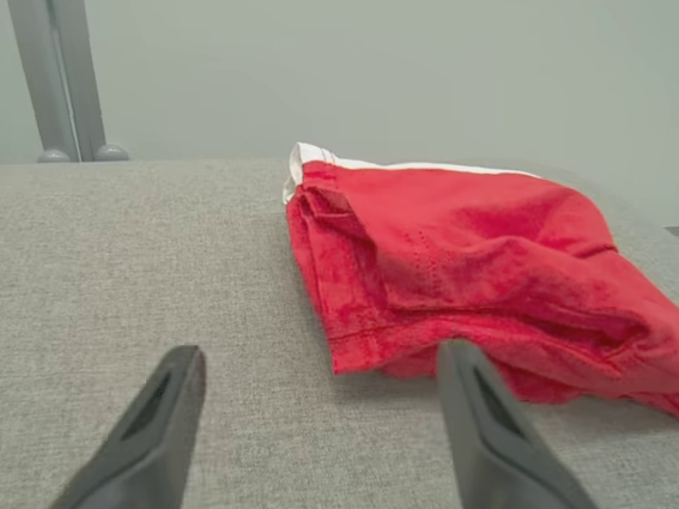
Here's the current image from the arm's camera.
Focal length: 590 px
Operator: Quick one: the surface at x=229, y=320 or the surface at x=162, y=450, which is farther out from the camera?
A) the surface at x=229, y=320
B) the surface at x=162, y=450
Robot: A
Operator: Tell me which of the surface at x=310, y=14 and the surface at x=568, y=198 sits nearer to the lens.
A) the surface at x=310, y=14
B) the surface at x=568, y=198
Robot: B
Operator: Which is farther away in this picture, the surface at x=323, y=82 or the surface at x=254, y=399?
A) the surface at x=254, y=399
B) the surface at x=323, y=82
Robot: B
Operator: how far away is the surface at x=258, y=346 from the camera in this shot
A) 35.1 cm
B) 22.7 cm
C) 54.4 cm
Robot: B
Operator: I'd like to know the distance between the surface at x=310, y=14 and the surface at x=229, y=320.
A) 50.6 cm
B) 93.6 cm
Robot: A
